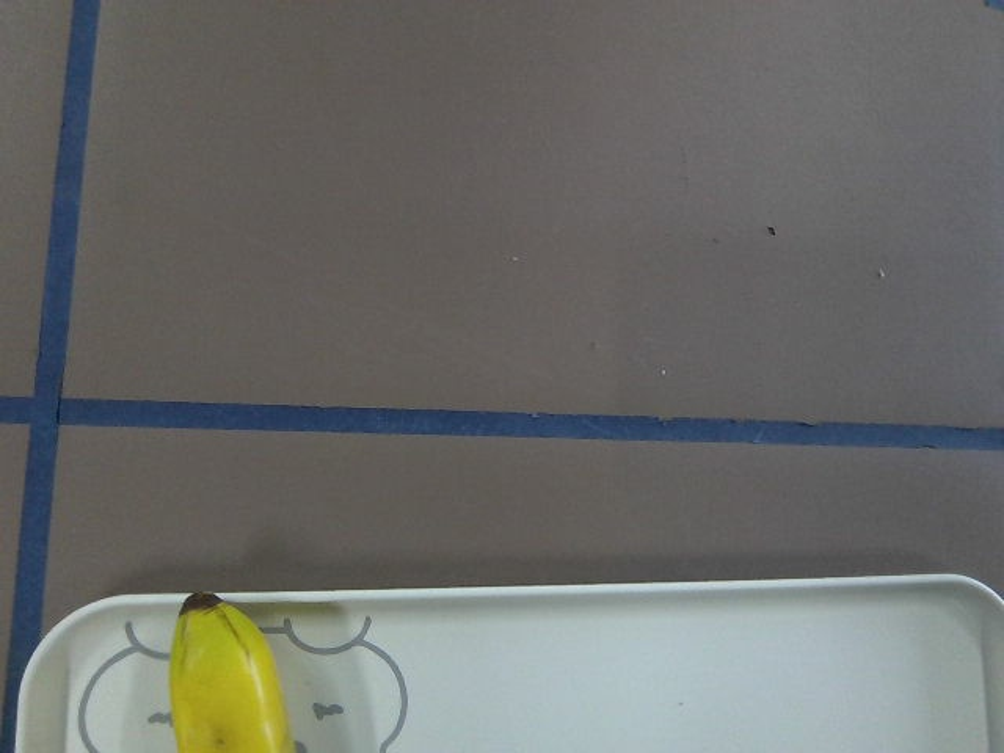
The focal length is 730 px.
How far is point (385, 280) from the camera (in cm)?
28.8
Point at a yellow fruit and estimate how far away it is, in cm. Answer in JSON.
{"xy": [228, 706], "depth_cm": 22.8}
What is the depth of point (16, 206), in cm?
27.2
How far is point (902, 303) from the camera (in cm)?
32.0
